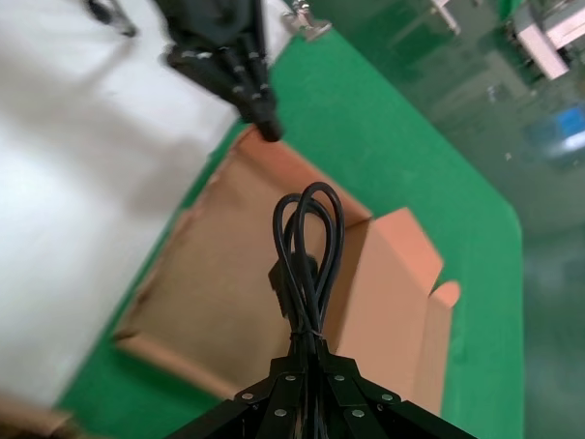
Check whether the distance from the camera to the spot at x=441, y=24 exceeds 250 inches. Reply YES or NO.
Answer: NO
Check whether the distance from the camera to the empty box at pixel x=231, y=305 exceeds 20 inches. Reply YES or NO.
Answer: NO
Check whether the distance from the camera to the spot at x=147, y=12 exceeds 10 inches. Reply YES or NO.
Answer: YES
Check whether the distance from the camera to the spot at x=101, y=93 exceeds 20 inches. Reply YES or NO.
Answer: NO
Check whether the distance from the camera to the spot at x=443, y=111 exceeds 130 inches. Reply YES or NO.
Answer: NO
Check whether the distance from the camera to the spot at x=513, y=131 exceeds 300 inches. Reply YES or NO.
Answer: NO
